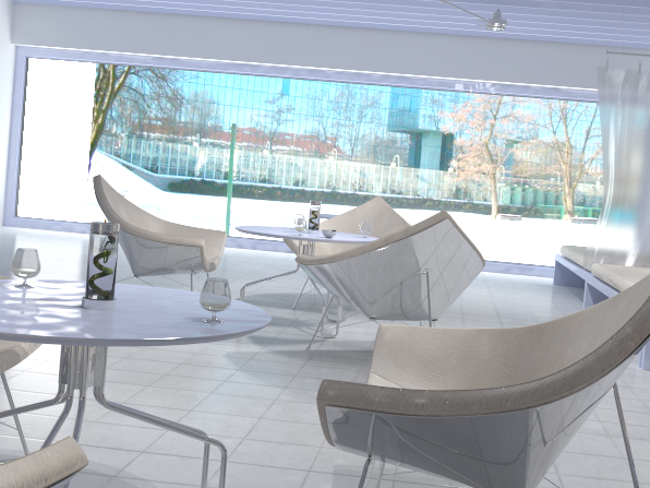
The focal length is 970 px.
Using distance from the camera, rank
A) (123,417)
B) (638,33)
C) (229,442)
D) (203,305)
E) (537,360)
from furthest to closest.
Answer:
(638,33), (123,417), (229,442), (537,360), (203,305)

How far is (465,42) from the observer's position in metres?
10.0

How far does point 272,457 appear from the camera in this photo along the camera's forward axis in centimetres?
295

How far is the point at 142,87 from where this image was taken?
1230cm

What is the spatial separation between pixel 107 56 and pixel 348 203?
11.1ft

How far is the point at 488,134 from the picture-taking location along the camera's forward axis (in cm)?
1177

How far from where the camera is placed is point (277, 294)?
6.90m

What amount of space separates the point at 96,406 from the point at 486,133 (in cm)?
903

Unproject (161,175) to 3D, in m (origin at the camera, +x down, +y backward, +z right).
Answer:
(-0.87, -12.33, -2.06)

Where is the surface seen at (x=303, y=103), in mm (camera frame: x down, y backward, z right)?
(-1757, -12042, -263)

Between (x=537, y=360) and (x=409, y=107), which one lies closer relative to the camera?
(x=537, y=360)

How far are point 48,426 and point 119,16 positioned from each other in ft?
26.4

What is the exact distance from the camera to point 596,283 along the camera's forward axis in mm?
6735

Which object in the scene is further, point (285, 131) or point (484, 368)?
point (285, 131)

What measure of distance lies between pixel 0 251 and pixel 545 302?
4.53 meters

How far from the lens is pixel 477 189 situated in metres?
11.8

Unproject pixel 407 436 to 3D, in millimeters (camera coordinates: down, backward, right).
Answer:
(372, -1882, 160)

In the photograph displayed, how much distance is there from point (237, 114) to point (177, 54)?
1869 millimetres

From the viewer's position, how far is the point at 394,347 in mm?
2615

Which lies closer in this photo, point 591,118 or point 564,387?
point 564,387

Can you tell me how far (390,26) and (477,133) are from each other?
228 centimetres

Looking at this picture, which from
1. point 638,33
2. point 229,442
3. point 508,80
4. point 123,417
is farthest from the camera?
point 508,80

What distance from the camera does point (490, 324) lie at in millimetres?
6235
